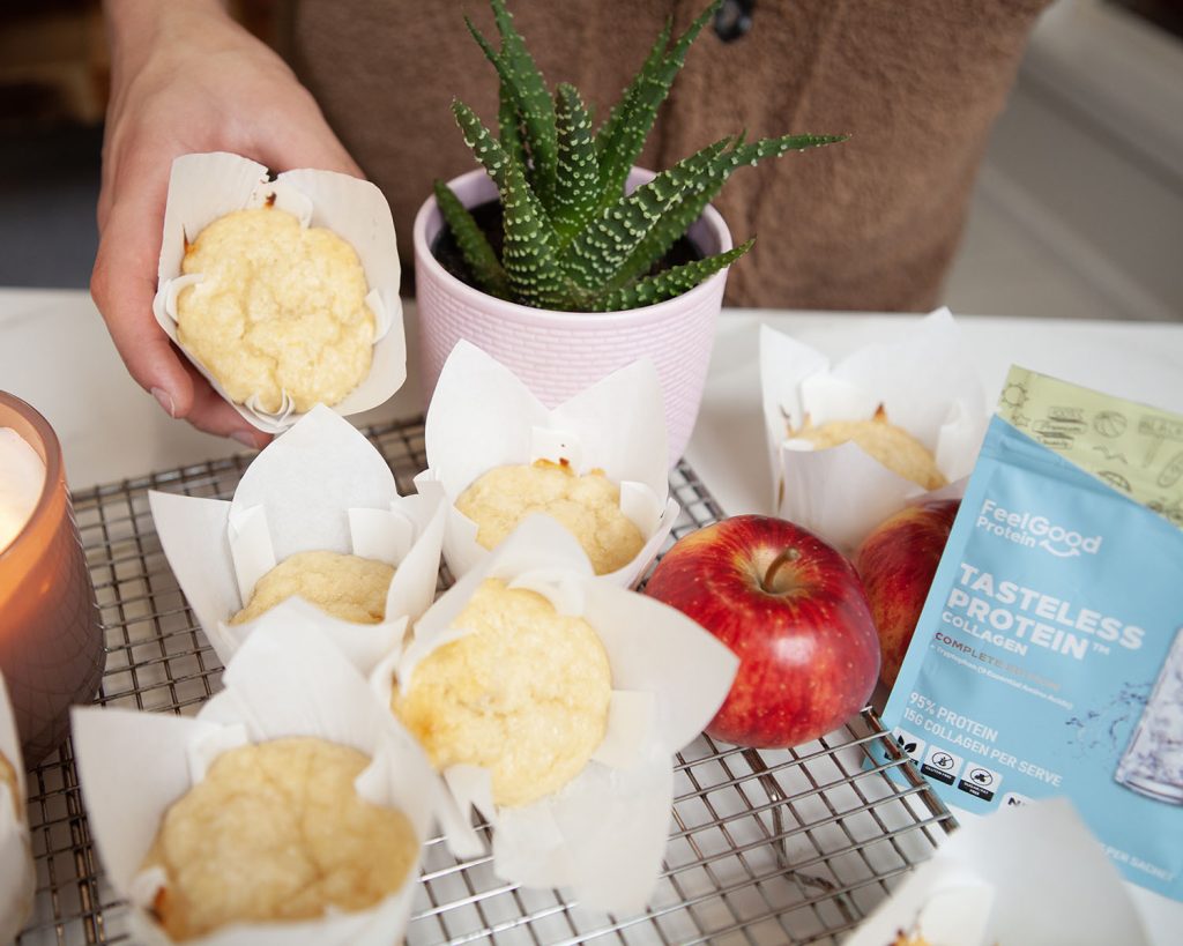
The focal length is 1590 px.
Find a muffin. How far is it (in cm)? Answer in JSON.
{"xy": [511, 694], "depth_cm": 49.7}
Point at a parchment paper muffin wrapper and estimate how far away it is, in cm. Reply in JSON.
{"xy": [637, 738], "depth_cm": 50.2}
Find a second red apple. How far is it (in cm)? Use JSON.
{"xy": [901, 573], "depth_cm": 56.5}
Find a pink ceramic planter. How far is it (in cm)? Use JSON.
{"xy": [572, 334], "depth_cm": 57.7}
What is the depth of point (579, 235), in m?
0.581
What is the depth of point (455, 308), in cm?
58.7
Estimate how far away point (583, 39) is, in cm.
77.4
